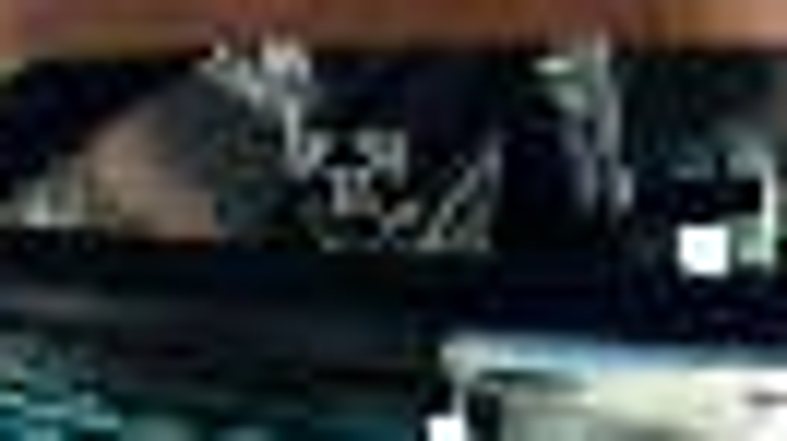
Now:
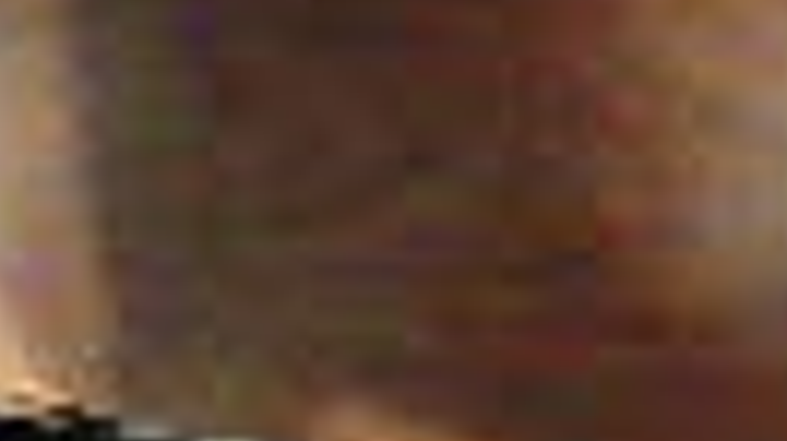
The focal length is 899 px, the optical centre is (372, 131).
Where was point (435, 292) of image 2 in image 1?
out of view
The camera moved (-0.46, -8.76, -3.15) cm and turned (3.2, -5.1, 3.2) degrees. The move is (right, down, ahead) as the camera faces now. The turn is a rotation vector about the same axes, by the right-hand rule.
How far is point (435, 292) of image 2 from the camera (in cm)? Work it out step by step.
Match in image 1: out of view, so can't triangulate
Depth by eye ≈ 18.0 cm
